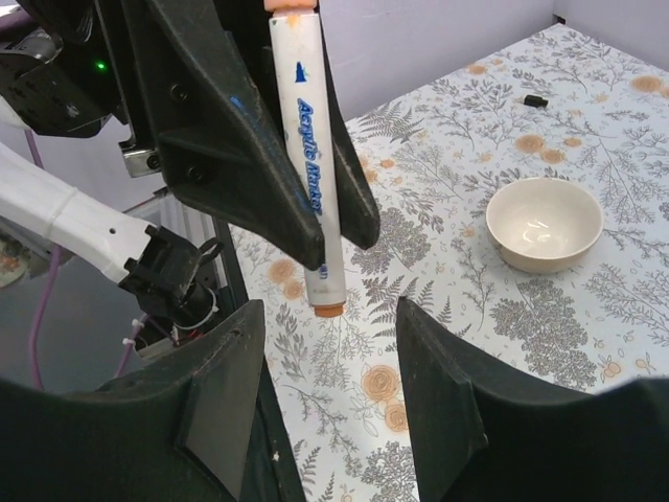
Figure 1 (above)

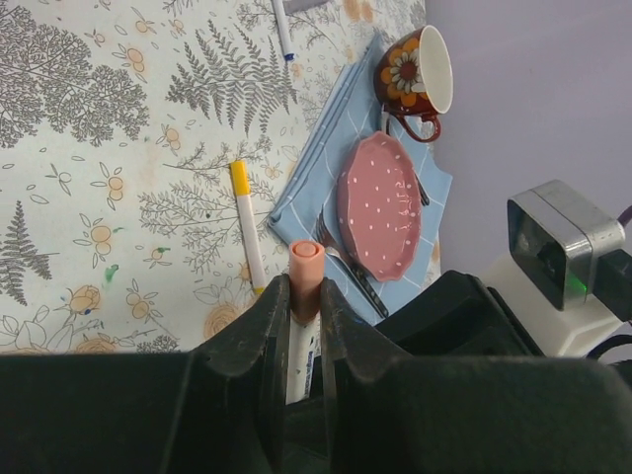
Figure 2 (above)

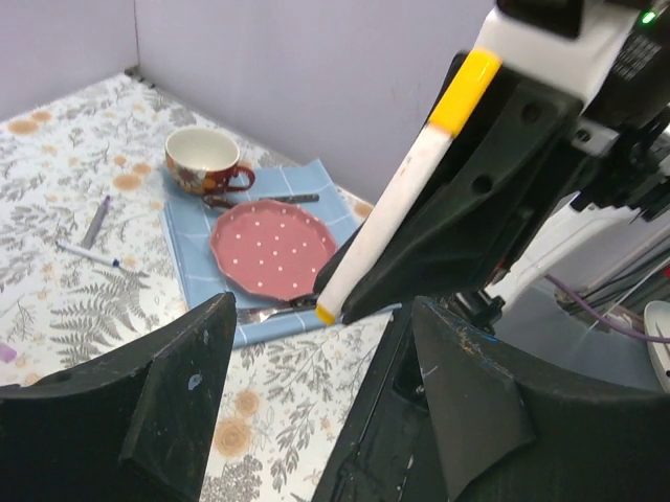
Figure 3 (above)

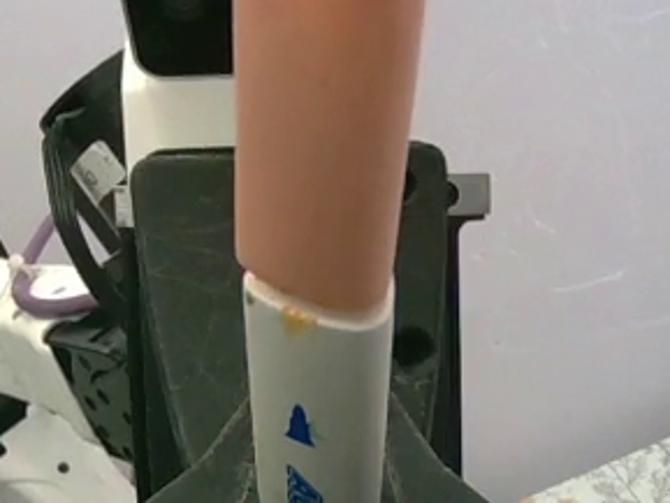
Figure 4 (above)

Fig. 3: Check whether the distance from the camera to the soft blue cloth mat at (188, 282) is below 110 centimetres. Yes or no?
yes
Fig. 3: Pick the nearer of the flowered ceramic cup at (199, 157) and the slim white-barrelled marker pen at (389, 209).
the slim white-barrelled marker pen
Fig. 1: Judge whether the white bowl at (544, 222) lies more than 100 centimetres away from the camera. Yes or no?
no
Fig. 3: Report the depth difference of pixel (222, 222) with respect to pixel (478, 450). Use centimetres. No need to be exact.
54 centimetres
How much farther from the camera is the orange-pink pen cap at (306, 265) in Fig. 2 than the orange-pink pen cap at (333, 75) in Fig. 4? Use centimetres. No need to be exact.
6 centimetres
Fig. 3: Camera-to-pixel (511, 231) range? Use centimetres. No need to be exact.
19 centimetres
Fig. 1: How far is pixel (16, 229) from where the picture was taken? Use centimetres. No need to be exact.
68 centimetres
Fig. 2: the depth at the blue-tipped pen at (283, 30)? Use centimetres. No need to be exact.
39 centimetres
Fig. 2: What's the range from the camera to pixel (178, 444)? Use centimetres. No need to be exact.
3 centimetres
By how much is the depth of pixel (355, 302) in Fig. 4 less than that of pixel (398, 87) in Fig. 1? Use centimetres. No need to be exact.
70 centimetres
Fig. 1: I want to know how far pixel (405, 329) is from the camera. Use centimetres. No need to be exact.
13 centimetres
